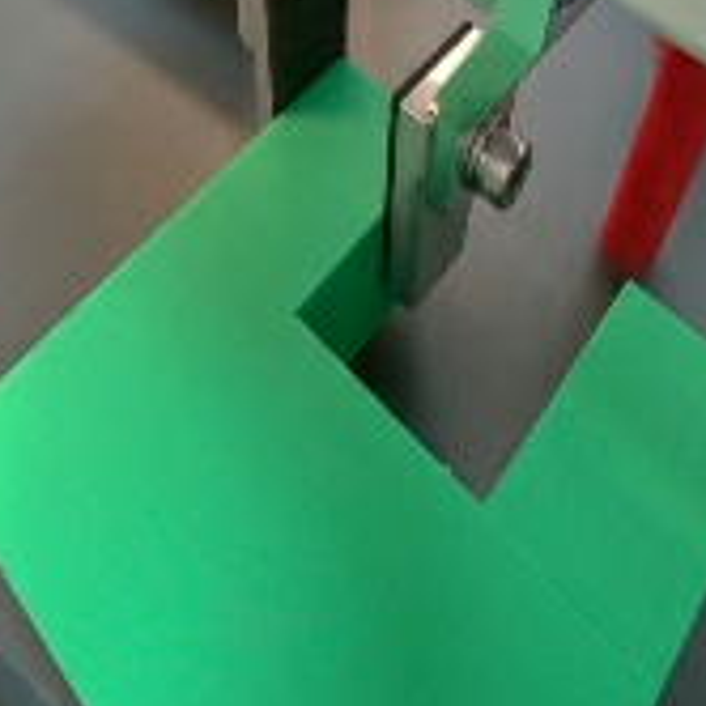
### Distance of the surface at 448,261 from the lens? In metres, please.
Somewhere near 0.151 metres.

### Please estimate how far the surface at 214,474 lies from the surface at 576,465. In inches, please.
It comes to 2.4 inches.

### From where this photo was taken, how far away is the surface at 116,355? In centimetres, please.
12.4 centimetres, roughly.

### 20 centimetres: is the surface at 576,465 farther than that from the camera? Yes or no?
no

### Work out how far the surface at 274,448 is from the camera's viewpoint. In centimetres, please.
11.5 centimetres from the camera.

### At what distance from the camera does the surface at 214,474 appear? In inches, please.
4.5 inches from the camera.

